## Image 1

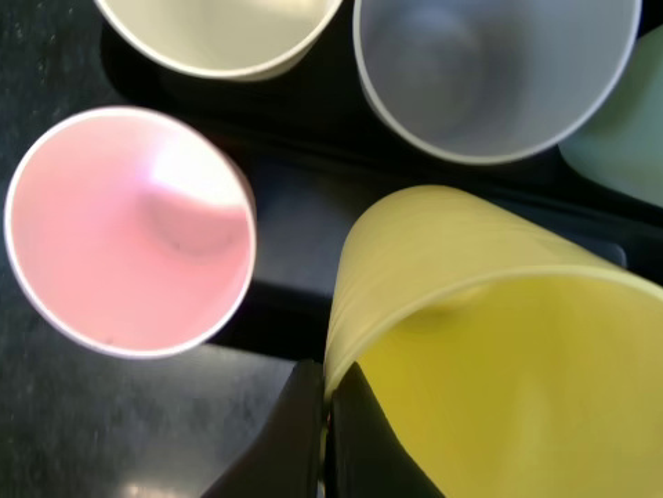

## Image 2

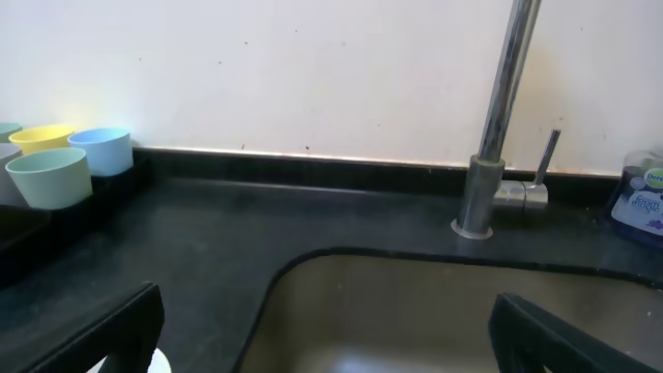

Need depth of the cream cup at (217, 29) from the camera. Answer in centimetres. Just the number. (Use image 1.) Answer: 20.4
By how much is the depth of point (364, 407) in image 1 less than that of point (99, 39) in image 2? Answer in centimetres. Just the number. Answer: 41.2
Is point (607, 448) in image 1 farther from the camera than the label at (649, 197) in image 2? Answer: no
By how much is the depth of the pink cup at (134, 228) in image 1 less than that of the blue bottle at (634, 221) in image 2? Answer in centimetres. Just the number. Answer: 21.3
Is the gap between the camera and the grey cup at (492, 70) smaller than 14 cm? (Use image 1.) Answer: no
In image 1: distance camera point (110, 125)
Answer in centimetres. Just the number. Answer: 13.3
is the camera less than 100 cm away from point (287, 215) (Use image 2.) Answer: yes
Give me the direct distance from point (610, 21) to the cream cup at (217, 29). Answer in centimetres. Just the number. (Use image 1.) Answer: 15.4
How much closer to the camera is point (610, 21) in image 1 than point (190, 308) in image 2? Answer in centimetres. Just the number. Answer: 15.7
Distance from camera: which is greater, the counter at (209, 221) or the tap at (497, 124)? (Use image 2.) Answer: counter
